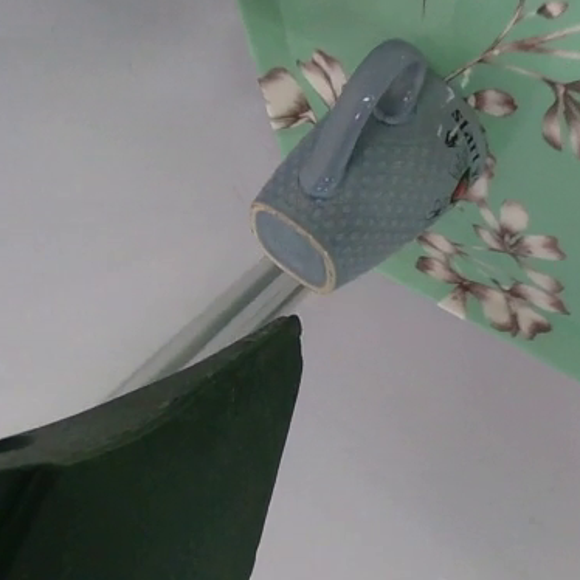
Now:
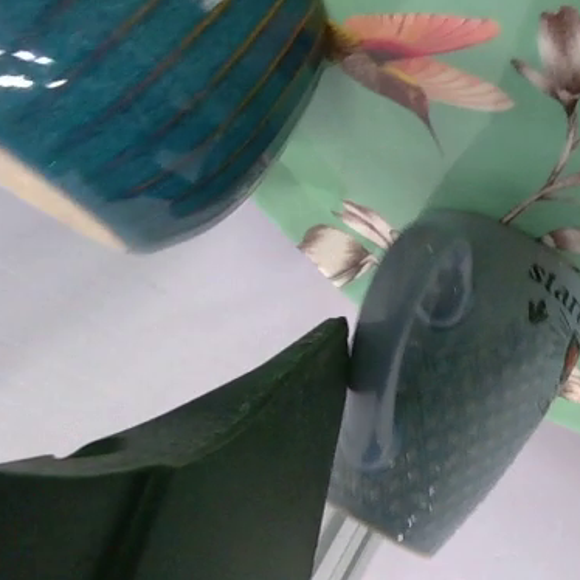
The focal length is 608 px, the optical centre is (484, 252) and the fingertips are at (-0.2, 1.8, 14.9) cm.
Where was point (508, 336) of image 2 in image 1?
[429, 145]
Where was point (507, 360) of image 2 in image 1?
[425, 159]
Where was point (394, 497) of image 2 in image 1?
[330, 218]
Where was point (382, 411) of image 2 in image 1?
[338, 156]
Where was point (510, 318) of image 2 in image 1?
[434, 136]
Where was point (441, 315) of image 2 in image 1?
[390, 115]
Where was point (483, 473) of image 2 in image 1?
[388, 231]
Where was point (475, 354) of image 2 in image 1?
[406, 148]
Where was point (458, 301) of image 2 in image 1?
[404, 108]
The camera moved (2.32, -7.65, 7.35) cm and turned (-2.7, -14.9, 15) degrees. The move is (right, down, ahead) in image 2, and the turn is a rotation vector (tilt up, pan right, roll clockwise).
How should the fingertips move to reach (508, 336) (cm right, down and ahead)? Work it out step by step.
In image 1: (429, 145)
Lens distortion: small
Corrected for the turn = (429, 145) rotated by (2.7, 14.9, -15) degrees = (556, 112)
Parallax in y = 112 - 336 = -224 px
Pixels from centre = 112 - 252 = -140 px
Depth = (focal length * move down - pixels from centre * move ahead) / parallax = (608 * (-7.65) - (-140) * 7.35) / (-224) = (-4651.2 - (-1029)) / (-224) = -3622.2 / (-224) = 16.2 cm
Right of the camera = (x - centre x) * depth / focal length = (508 - 484) * 16.2 / 608 = 0.6 cm
Down from the camera = (y - centre y) * depth / focal length = (336 - 252) * 16.2 / 608 = 2.2 cm
Offset = (right, down, depth) - fingertips = (0.6, 2.2, 16.2) - (-0.2, 1.8, 14.9) = (0.8, 0.4, 1.3) cm
Between the fingers? maybe
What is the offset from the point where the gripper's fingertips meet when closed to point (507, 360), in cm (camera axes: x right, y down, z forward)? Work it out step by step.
In image 1: (425, 159)
Lens distortion: small
Corrected for the turn = (425, 159) rotated by (2.7, 14.9, -15) degrees = (556, 127)
Parallax in y = 127 - 360 = -233 px
Pixels from centre = 127 - 252 = -125 px
Depth = (focal length * move down - pixels from centre * move ahead) / parallax = (608 * (-7.65) - (-125) * 7.35) / (-233) = (-4651.2 - (-918.75)) / (-233) = -3732.45 / (-233) = 16.0 cm
Right of the camera = (x - centre x) * depth / focal length = (507 - 484) * 16.0 / 608 = 0.6 cm
Down from the camera = (y - centre y) * depth / focal length = (360 - 252) * 16.0 / 608 = 2.8 cm
Offset = (right, down, depth) - fingertips = (0.6, 2.8, 16.0) - (-0.2, 1.8, 14.9) = (0.8, 1.0, 1.1) cm
Between the fingers? maybe
